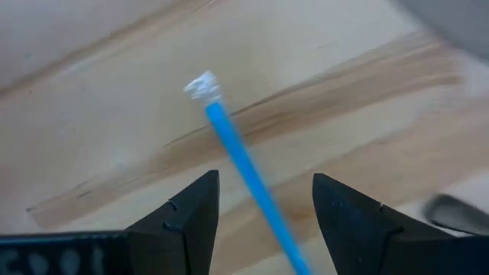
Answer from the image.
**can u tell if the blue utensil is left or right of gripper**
left

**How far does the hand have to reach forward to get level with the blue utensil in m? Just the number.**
0.025

